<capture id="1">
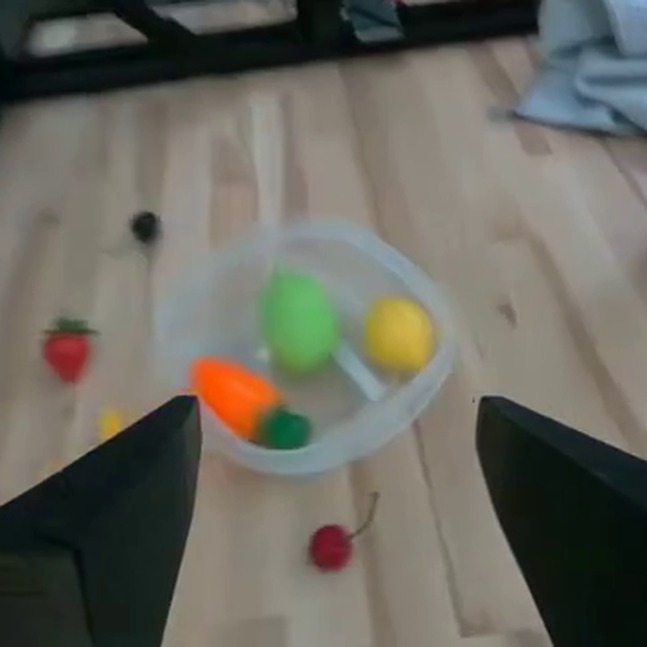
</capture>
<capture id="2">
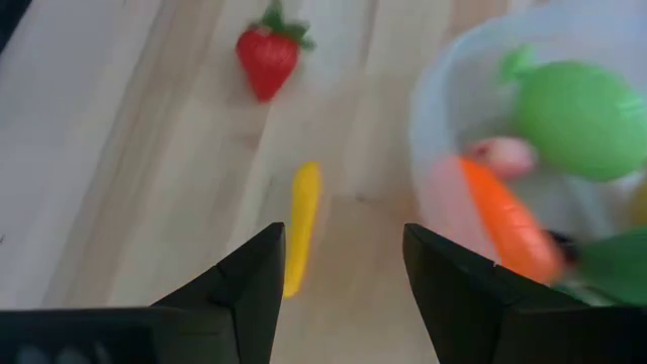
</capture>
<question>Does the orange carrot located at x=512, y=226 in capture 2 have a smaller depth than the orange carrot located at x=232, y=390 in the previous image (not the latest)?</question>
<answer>Yes.</answer>
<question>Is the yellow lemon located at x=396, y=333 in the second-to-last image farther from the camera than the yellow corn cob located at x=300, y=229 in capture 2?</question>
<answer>Yes.</answer>
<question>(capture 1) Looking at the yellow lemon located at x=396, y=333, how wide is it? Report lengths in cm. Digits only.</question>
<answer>4.3</answer>
